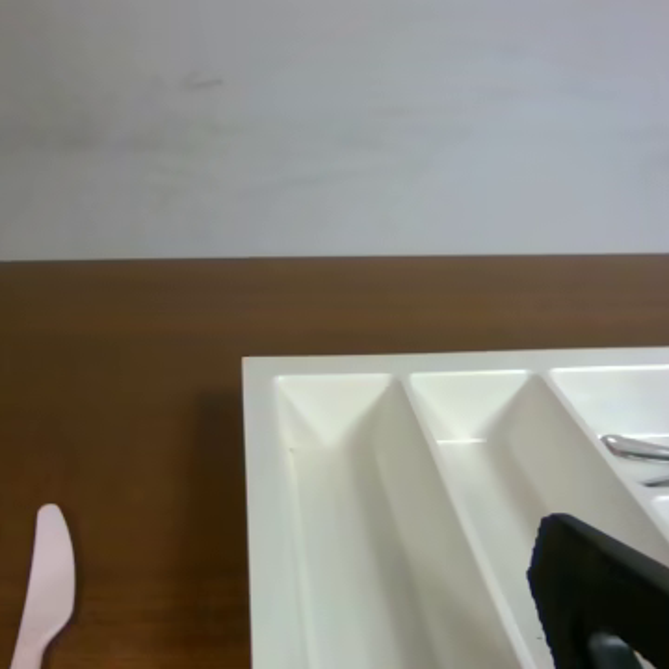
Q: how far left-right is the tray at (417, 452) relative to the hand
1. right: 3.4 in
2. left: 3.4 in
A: 1
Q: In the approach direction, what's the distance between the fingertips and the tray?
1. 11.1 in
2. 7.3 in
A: 2
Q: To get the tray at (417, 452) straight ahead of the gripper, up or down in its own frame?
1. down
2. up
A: 1
